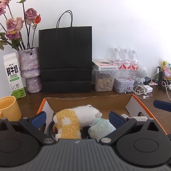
> Where along the depth axis is the milk carton at (13, 73), counting from the camera (centimeters)? Answer in a sentence.
The camera depth at the milk carton at (13, 73) is 37.6 centimetres.
> How far apart, point to point, are the point at (94, 30) and the black paper bag at (65, 59) (centimeters)? Answer in a sentence.
The real-world distance between the point at (94, 30) and the black paper bag at (65, 59) is approximately 23.9 centimetres.
> i need the depth for the plush toy at (78, 118)
Measure in centimeters. Answer in a sentence.
The range from the camera to the plush toy at (78, 118) is 22.0 centimetres.
